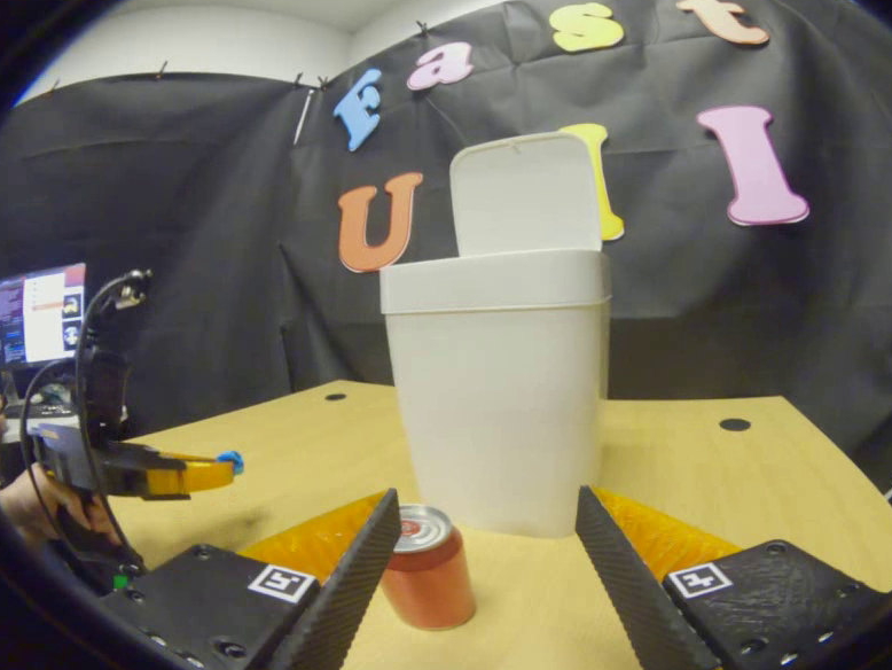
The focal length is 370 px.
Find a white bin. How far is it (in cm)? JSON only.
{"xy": [492, 312], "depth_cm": 28.1}
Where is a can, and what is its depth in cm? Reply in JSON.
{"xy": [425, 576], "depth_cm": 17.2}
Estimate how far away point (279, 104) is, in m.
1.02
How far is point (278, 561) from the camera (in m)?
0.07
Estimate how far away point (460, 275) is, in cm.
28.3
